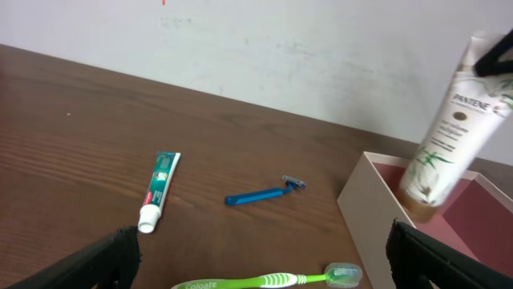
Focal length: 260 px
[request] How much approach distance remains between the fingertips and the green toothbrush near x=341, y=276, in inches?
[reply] approximately 4 inches
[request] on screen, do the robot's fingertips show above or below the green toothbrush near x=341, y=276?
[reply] above
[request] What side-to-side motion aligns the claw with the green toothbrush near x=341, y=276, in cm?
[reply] 9 centimeters right
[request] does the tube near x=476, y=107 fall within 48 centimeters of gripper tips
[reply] yes
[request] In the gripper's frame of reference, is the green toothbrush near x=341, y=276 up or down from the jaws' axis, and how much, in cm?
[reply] 17 centimeters down
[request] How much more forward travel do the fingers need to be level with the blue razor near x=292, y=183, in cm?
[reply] approximately 25 centimeters
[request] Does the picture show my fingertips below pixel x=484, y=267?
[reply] no
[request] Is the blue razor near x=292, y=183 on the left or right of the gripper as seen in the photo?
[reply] right
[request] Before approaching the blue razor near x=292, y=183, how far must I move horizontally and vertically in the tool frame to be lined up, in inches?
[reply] 2 inches right and 6 inches down
